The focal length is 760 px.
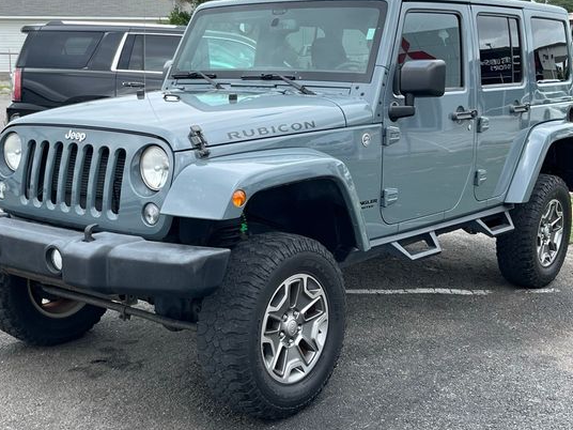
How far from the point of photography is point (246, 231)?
12.3 feet

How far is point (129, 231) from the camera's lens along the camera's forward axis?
3.34 metres

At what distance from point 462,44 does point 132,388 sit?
2.93 metres

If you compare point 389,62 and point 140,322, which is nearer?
point 389,62

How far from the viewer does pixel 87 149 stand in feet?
11.5

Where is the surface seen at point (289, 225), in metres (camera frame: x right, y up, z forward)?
(0.01, -0.05, 4.11)

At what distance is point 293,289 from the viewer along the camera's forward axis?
3.60 m

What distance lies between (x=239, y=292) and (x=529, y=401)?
1.65 meters

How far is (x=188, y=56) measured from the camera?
16.3 feet

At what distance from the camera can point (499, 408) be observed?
3769mm

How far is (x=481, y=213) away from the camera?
5160 mm

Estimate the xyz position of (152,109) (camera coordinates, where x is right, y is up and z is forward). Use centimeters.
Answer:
(-67, 53, 378)

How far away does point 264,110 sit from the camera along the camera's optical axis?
12.3 feet

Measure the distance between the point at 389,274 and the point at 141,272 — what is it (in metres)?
3.48

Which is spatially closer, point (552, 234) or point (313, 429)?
point (313, 429)

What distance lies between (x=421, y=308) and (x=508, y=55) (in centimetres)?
186

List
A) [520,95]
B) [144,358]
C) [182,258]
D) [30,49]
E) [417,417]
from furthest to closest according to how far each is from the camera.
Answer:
[30,49] → [520,95] → [144,358] → [417,417] → [182,258]

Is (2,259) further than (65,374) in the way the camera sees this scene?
No

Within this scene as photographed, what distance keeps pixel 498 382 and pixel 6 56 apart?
125ft

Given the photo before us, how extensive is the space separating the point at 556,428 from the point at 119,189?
90.6 inches

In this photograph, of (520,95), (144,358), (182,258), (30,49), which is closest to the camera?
(182,258)

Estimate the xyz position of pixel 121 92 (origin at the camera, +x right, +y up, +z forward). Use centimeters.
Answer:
(-215, 160, 985)

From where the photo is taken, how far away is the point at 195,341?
4.59m
